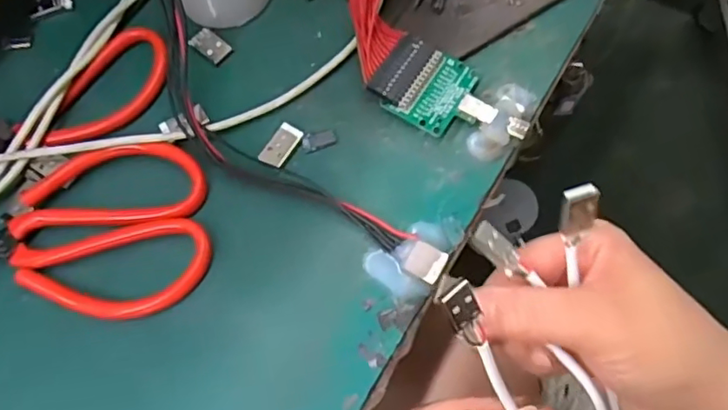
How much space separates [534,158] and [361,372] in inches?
33.78

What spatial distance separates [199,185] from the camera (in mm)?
257

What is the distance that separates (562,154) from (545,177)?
0.165 feet

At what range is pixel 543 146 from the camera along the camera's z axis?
1.005 metres

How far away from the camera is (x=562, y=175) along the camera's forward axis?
39.00 inches

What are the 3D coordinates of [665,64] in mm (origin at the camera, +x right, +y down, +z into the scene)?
(582, -271, 1107)

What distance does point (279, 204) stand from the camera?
254 millimetres

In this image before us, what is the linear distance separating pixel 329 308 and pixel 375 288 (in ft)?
0.067

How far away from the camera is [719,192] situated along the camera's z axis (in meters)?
1.050

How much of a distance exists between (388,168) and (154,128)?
10.8cm

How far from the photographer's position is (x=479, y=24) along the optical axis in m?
0.274

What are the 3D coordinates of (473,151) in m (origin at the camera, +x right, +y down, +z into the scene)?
(0.048, -0.023, 0.254)

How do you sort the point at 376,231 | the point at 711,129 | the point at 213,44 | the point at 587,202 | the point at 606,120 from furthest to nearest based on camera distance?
the point at 711,129, the point at 606,120, the point at 213,44, the point at 376,231, the point at 587,202

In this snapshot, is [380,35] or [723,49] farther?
[723,49]

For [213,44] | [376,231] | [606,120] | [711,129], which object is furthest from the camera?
[711,129]

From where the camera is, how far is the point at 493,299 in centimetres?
22.1

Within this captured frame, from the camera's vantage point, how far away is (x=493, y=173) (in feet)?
0.823

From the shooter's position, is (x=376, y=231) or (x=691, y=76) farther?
(x=691, y=76)

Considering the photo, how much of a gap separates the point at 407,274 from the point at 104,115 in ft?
0.545

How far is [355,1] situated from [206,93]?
0.272ft

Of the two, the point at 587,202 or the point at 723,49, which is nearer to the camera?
the point at 587,202

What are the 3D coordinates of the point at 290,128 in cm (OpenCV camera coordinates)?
(-3.3, -3.4, 26.4)

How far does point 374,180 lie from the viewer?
10.05 inches
